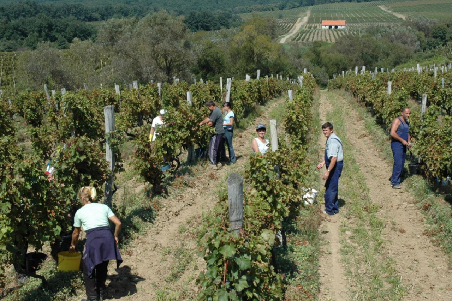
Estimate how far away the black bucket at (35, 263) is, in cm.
559.4
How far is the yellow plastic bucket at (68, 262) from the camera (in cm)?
569.5
